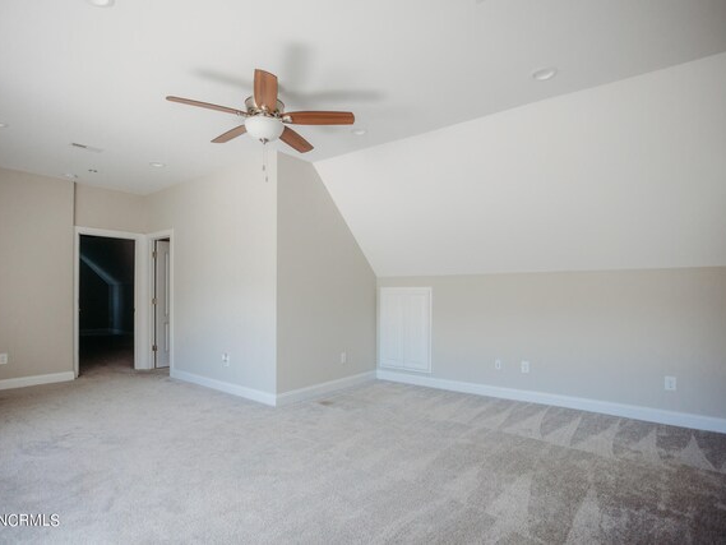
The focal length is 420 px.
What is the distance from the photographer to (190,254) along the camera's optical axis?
17.4 feet

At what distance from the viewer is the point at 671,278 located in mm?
3771

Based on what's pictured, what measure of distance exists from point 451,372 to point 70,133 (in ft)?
15.2

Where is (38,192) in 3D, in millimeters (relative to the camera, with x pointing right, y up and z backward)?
(-4055, 1005, -5124)

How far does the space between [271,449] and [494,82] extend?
3045 mm

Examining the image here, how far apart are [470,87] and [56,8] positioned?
2.47 meters

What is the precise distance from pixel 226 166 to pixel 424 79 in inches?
109

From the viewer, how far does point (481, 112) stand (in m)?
3.34

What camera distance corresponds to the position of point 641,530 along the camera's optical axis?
2.11 m

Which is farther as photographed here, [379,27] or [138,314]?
[138,314]

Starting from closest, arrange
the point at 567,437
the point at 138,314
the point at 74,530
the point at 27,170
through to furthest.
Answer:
1. the point at 74,530
2. the point at 567,437
3. the point at 27,170
4. the point at 138,314

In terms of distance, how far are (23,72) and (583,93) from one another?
12.6ft

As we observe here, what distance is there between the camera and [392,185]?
14.3ft

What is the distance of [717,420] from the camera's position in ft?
11.5

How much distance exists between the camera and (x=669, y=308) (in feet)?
12.4

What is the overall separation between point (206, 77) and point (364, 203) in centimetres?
230

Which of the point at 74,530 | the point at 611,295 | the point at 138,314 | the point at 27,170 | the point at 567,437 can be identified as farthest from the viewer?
the point at 138,314

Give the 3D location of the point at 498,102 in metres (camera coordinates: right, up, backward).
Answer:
(1.01, 1.27, -3.16)

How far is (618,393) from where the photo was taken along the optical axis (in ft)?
13.0

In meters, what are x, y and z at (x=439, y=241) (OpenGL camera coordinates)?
(0.86, 0.34, -4.71)

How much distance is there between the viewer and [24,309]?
501 centimetres

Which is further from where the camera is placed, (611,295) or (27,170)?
(27,170)

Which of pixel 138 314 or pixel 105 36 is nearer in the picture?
pixel 105 36
